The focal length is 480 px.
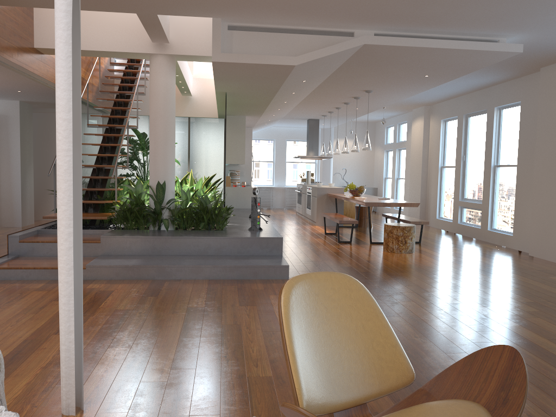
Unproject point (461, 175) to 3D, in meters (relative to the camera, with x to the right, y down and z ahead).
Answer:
(3.59, -0.64, 9.44)

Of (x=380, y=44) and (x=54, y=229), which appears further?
(x=54, y=229)

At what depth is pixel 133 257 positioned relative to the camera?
17.8ft

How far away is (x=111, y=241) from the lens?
5498 millimetres

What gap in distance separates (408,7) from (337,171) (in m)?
10.3

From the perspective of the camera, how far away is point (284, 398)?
2.44 meters

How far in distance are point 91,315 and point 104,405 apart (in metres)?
1.55

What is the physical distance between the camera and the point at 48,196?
10283 mm

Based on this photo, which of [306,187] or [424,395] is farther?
[306,187]

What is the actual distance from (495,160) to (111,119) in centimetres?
659

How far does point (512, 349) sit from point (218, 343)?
6.44 ft

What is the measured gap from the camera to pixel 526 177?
7.38 metres

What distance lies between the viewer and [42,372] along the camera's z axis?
268 centimetres

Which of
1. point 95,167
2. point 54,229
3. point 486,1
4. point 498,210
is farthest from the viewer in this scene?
point 498,210

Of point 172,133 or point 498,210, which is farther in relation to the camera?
point 498,210

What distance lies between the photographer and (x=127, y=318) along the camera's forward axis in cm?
369

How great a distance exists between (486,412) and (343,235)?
24.2 ft

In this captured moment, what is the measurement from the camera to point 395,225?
709 cm

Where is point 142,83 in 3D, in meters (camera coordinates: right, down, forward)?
(-2.85, -2.62, 10.11)

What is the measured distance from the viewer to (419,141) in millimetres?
11112

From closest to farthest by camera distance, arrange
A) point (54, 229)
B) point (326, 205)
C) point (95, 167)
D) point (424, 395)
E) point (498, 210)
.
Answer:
point (424, 395)
point (54, 229)
point (95, 167)
point (498, 210)
point (326, 205)

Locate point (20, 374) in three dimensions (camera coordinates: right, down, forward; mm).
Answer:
(-1420, 914, 2653)

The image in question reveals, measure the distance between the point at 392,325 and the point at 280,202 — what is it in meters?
11.6
